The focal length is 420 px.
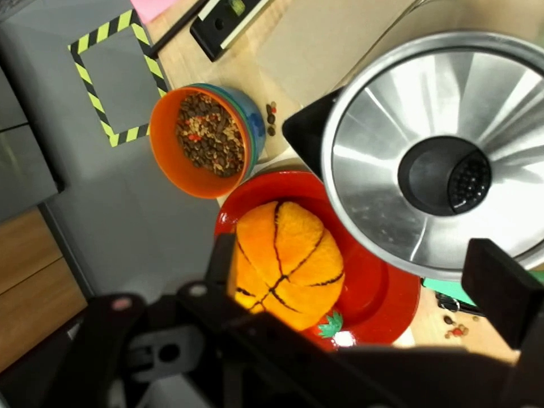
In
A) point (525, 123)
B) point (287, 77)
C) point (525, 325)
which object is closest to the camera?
point (525, 325)

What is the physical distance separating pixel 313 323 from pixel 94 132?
73.85 inches

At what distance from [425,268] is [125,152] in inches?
77.32

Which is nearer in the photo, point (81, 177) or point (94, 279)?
point (81, 177)

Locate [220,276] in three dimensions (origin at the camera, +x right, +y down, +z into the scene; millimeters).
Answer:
(-15, 21, 123)

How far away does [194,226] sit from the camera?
2015 millimetres

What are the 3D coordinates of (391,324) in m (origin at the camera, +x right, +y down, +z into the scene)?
(0.139, 0.140, 0.480)

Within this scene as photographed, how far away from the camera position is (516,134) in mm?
165

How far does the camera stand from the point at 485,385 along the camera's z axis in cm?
8.4

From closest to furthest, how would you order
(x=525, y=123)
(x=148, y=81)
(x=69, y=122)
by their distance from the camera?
1. (x=525, y=123)
2. (x=148, y=81)
3. (x=69, y=122)

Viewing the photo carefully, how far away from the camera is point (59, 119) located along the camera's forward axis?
208.8 cm

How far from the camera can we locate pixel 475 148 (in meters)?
0.170

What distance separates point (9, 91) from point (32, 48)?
0.235 m

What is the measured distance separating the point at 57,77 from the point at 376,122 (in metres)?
2.145

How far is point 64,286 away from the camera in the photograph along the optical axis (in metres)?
2.412

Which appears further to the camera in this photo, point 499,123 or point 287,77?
point 287,77

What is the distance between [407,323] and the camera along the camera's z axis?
0.466 metres

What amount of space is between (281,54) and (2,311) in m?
2.253

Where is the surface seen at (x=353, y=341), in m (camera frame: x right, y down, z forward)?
(0.103, 0.172, 0.519)

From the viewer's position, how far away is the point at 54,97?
2037 millimetres

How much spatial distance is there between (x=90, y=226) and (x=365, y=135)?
241.9 centimetres

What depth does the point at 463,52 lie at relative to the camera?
0.163 meters
